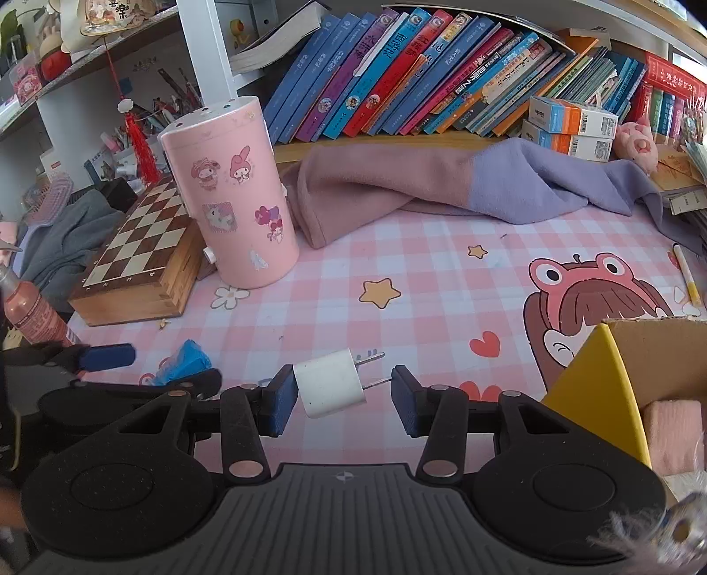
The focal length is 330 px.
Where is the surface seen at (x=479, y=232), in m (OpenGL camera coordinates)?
(0.144, 0.065, -0.323)

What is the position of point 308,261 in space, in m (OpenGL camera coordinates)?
(-0.034, 0.033, -0.321)

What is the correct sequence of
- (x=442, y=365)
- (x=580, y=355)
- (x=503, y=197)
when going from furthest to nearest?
(x=503, y=197) > (x=442, y=365) > (x=580, y=355)

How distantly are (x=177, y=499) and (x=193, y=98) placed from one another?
661 millimetres

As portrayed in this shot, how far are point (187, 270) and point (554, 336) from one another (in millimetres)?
340

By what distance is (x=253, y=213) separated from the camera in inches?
9.98

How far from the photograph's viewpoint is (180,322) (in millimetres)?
286

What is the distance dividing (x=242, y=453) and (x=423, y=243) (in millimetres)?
290

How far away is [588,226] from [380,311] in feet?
0.952

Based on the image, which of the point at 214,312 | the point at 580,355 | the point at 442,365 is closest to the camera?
the point at 580,355

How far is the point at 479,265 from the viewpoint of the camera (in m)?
0.289

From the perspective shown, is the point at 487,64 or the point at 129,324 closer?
the point at 129,324

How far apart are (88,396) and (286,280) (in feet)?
0.685

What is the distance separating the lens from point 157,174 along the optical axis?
0.414 metres

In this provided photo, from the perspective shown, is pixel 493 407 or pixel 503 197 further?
pixel 503 197

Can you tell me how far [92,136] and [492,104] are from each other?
0.765 m

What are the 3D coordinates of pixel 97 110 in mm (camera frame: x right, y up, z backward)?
(-543, 408, -494)

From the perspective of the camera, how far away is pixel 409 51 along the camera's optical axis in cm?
34.3

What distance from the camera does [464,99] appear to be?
1.251ft

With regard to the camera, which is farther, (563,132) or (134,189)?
(134,189)

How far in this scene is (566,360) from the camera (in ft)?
0.681

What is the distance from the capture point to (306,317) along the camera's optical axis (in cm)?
27.2

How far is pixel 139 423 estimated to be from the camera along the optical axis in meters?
0.070
